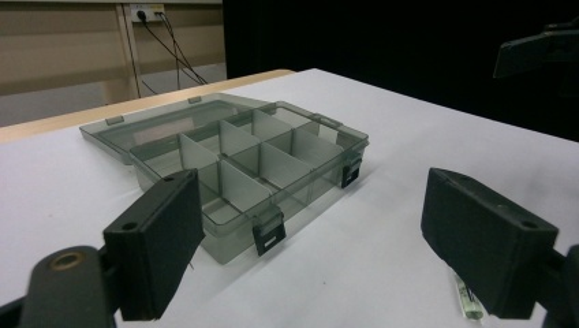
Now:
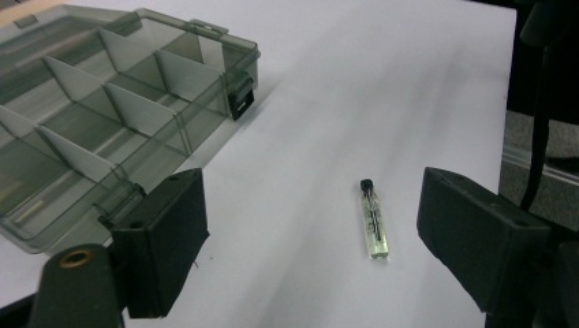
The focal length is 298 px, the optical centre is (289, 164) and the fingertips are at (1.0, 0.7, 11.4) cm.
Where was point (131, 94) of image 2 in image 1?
[279, 152]
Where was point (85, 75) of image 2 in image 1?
[246, 135]
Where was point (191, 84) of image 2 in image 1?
[314, 155]
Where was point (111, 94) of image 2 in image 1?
[261, 151]
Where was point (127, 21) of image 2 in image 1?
[269, 107]
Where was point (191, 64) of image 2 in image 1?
[319, 141]
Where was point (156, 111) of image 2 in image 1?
[294, 166]
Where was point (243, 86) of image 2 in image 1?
[355, 163]
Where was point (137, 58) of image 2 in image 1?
[280, 130]
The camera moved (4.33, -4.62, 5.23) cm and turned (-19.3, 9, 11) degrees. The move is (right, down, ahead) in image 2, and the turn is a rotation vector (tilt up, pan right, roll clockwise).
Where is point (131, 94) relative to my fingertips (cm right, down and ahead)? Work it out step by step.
Same point in image 1: (279, 152)
Lens distortion: small
Without the rotation = (279, 152) rotated by (19.3, -9, -11) degrees = (216, 52)
Disparity in x = 216 - 131 = 85 px
Pixels from centre = 216 - 289 = -73 px
Depth = (focal length * move right - pixels from centre * move ahead) / disparity = (298 * 4.33 - (-73) * 5.23) / 85 = (1290.34 - (-381.79)) / 85 = 1672.13 / 85 = 19.7 cm
Right of the camera = (x - centre x) * depth / focal length = (131 - 289) * 19.7 / 298 = -10.4 cm
Down from the camera = (y - centre y) * depth / focal length = (94 - 164) * 19.7 / 298 = -4.6 cm
From the fingertips = (right, down, depth) - fingertips = (-10.4, -4.6, 19.7) - (1.0, 0.7, 11.4) = (-11.4, -5.3, 8.3) cm
Between the fingers? no
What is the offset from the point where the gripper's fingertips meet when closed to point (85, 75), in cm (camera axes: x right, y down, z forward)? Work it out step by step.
Same point in image 1: (246, 135)
Lens distortion: small
Without the rotation = (246, 135) rotated by (19.3, -9, -11) degrees = (174, 38)
Disparity in x = 174 - 85 = 89 px
Pixels from centre = 174 - 289 = -115 px
Depth = (focal length * move right - pixels from centre * move ahead) / disparity = (298 * 4.33 - (-115) * 5.23) / 89 = (1290.34 - (-601.45)) / 89 = 1891.79 / 89 = 21.3 cm
Right of the camera ≈ -14.8 cm
Down from the camera ≈ -6.4 cm
From the fingertips = (right, down, depth) - fingertips = (-14.8, -6.4, 21.3) - (1.0, 0.7, 11.4) = (-15.8, -7.1, 9.9) cm
Between the fingers? no
